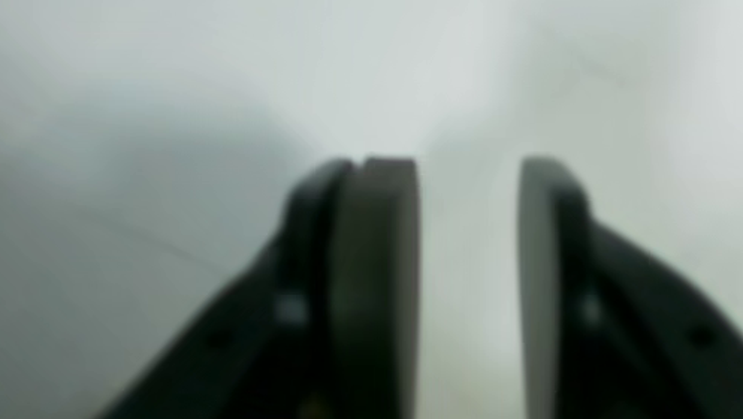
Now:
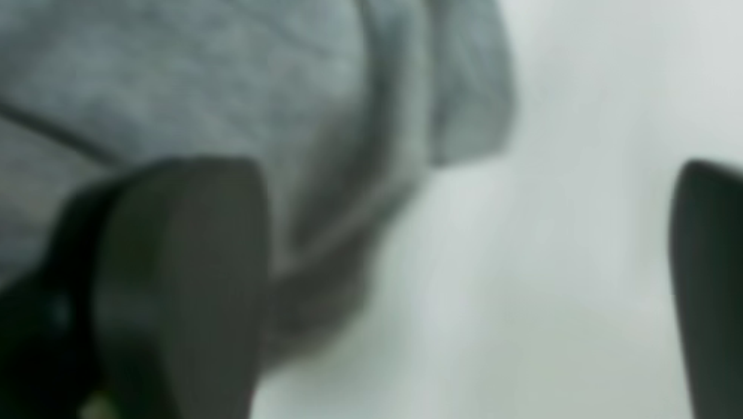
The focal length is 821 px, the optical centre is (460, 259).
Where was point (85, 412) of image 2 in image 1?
on the gripper
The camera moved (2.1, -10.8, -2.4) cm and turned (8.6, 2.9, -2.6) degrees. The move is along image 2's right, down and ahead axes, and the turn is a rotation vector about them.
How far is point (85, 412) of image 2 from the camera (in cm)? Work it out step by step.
In image 1: it moves with the camera, so can't triangulate
Depth ≈ 8.4 cm
